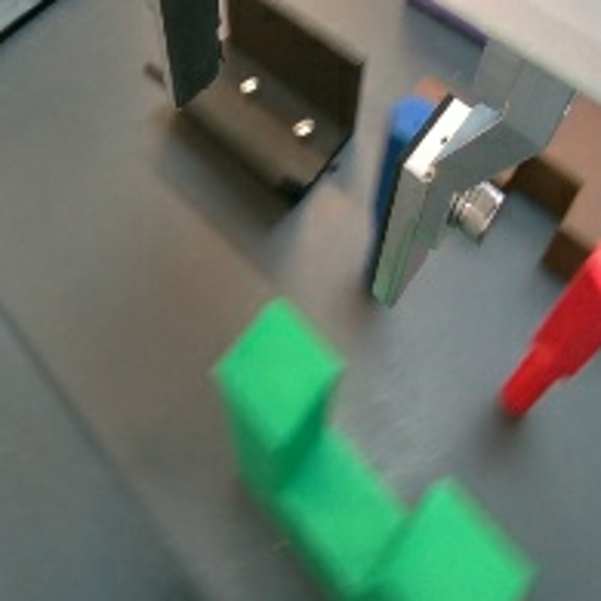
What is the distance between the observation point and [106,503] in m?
0.224

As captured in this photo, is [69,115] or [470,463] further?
[69,115]

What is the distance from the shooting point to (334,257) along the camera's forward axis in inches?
11.92

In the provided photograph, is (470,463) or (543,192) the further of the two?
(543,192)

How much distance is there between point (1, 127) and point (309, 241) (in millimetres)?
240

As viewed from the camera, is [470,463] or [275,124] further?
[275,124]

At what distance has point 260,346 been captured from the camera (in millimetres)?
169

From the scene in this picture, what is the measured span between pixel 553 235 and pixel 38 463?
31.0 cm

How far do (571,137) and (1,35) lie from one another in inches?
16.97

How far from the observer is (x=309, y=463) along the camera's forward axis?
0.200 metres

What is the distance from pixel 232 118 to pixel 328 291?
0.120 metres

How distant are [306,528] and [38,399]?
0.151m

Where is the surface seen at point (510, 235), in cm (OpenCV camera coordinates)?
(13.1, -3.1, 31.3)

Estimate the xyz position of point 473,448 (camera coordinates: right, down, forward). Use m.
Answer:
(0.089, 0.058, 0.262)

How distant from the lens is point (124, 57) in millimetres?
366

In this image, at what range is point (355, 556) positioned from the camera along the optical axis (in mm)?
188

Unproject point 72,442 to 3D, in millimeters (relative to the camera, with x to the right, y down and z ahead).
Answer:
(-116, 54, 237)

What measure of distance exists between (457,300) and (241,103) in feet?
0.583

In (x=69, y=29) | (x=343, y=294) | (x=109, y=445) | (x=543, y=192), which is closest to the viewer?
(x=109, y=445)

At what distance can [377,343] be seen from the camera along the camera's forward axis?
0.925ft

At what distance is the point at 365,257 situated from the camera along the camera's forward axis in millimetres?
303

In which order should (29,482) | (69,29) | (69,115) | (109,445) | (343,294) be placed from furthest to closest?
(69,29)
(69,115)
(343,294)
(109,445)
(29,482)

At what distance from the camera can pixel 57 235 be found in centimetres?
30.0
